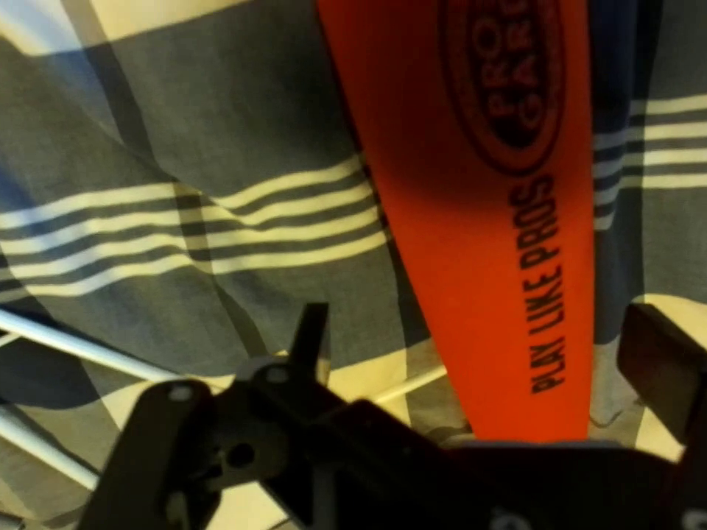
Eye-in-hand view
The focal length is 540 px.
estimated depth of the spot at (286, 441) - 0.11 m.
distance camera to the spot at (99, 154) - 0.20 m.
distant one of the spot at (553, 305), the spot at (400, 355) - The spot at (400, 355).
more distant of the spot at (409, 81) / the spot at (315, 156) - The spot at (315, 156).
the spot at (509, 211) z-depth - 0.19 m.
